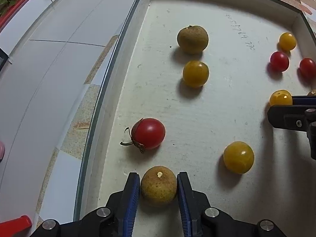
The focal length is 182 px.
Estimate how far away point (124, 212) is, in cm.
7.8
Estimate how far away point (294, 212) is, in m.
0.115
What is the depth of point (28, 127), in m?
0.771
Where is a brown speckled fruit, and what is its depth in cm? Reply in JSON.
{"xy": [159, 186], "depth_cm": 10.5}
